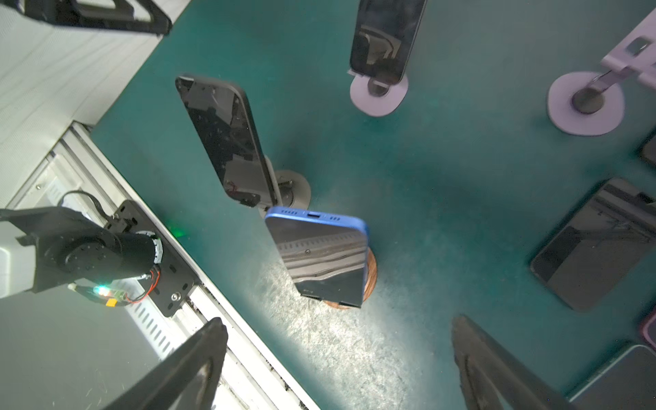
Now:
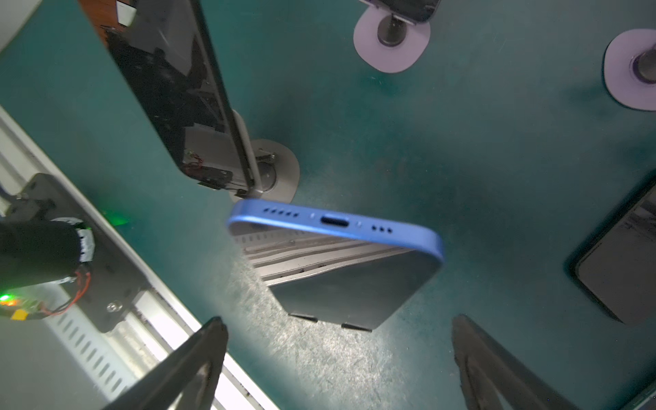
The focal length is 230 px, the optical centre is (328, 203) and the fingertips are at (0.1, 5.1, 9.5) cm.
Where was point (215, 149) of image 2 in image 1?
[247, 176]
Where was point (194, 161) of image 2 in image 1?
[230, 188]
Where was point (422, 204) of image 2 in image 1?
[406, 215]
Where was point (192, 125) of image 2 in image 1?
[232, 159]
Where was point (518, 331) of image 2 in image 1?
[488, 318]
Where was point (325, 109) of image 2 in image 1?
[329, 145]
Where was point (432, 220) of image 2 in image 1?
[414, 227]
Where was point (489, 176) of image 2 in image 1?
[459, 191]
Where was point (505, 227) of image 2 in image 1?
[473, 231]
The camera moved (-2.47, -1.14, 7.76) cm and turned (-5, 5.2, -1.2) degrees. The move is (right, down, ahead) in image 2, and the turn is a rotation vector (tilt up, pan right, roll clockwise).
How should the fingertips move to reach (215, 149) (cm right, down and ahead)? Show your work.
In image 1: (247, 176)
Lens distortion: small
With the camera's turn undone = (247, 176) rotated by (5, -5.2, 1.2) degrees = (222, 152)
Parallax in x = 222 - 215 = 7 px, too small to triangulate
Estimated depth ≈ 16.3 cm
Right of the camera ≈ -8.1 cm
Down from the camera ≈ -3.6 cm
Offset = (right, down, depth) - fingertips = (-8.1, -3.6, 16.3) - (0.1, 5.1, 9.5) = (-8.2, -8.7, 6.8) cm
Between the fingers? no
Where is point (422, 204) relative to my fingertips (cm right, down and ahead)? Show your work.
In image 1: (406, 215)
Lens distortion: small
With the camera's turn undone = (406, 215) rotated by (5, -5.2, 1.2) degrees = (383, 196)
Parallax in x = 383 - 422 = -39 px
Pixels from centre = 383 - 328 = 55 px
Depth = (focal length × move right - pixels from centre × move ahead) / parallax = (230 × (-2.47) - 55 × 7.76) / (-39) = (-568.1 - 426.8) / (-39) = -994.9 / (-39) = 25.5 cm
Right of the camera = (x - centre x) × depth / focal length = (422 - 328) × 25.5 / 230 = 10.4 cm
Down from the camera = (y - centre y) × depth / focal length = (204 - 203) × 25.5 / 230 = 0.1 cm
Offset = (right, down, depth) - fingertips = (10.4, 0.1, 25.5) - (0.1, 5.1, 9.5) = (10.3, -5.0, 16.0) cm
Between the fingers? no
